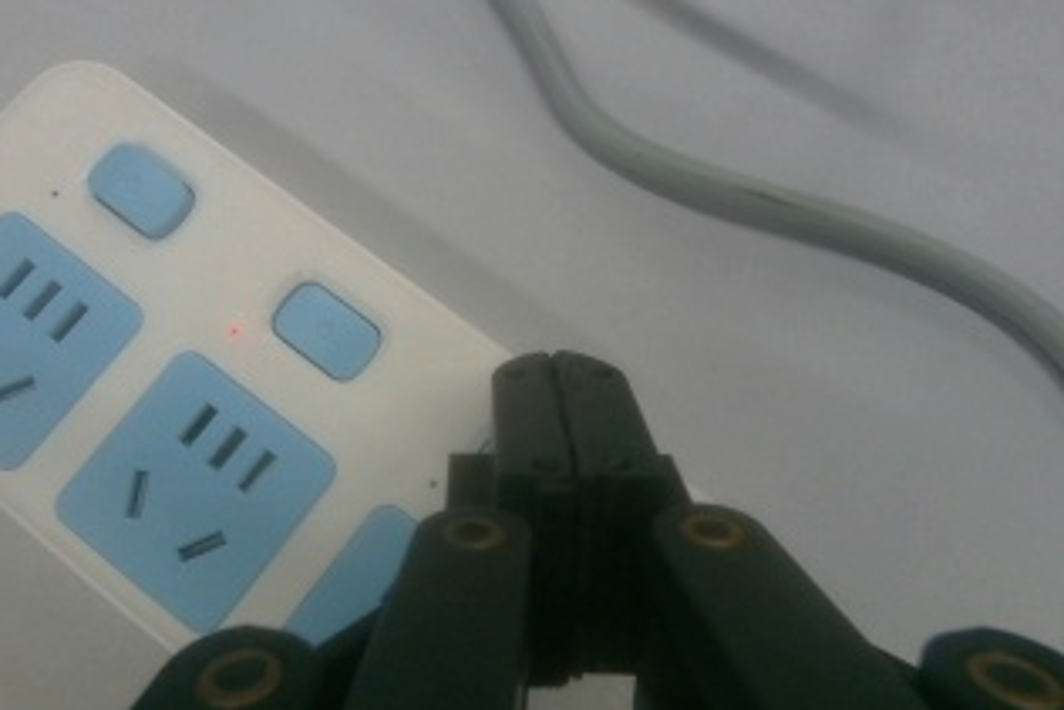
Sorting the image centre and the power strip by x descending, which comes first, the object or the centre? The centre
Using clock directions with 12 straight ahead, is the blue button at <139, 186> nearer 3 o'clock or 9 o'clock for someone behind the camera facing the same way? 9 o'clock
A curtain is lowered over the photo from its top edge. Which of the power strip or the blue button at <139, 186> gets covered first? The blue button
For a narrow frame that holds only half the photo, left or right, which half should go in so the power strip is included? Left
